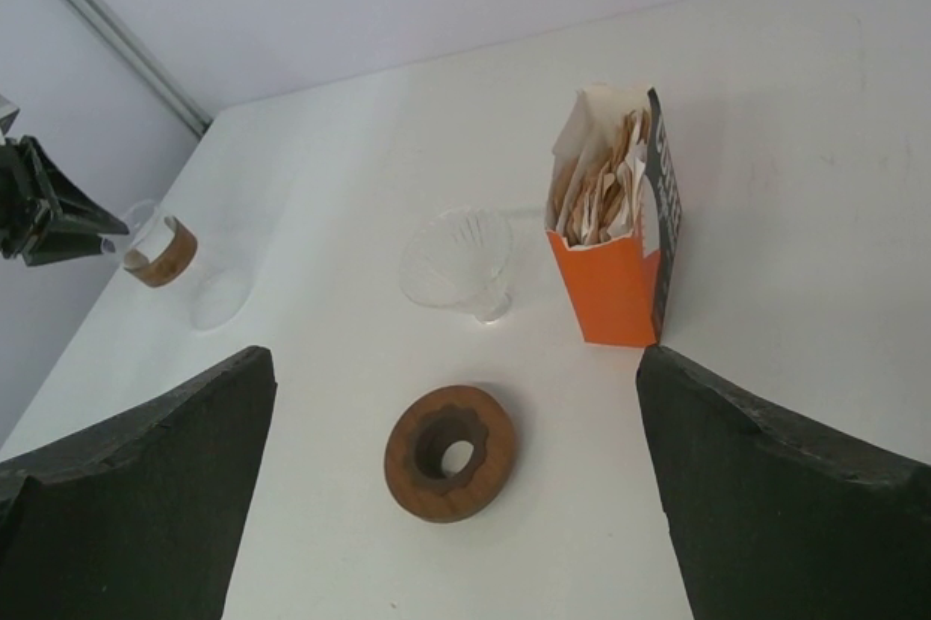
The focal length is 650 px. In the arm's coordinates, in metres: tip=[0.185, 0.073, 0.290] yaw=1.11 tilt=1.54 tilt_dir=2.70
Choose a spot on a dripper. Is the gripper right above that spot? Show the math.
Dripper: at (450, 453)
Spot straight below the gripper: (682, 599)
Error right in the picture ≈ -0.147 m
Error up in the picture ≈ 0.114 m
Picture right, in the arm's axes = (cos(yaw), sin(yaw)) = (cos(1.11), sin(1.11)) = (0.445, 0.896)
Picture up, in the arm's axes = (-sin(yaw), cos(yaw)) = (-0.896, 0.445)
Move = error right × picture right + error up × picture up = -0.147 × (0.445, 0.896) + 0.114 × (-0.896, 0.445) = (-0.168, -0.081) m
Goal = tip + move = (0.185, 0.073) + (-0.168, -0.081) = (0.017, -0.008) m
Distance to move = √((-0.168)² + (-0.081)²) = 0.187 m
Lined up (within 0.02 m)? 0.187 ≥ 0.02, so no
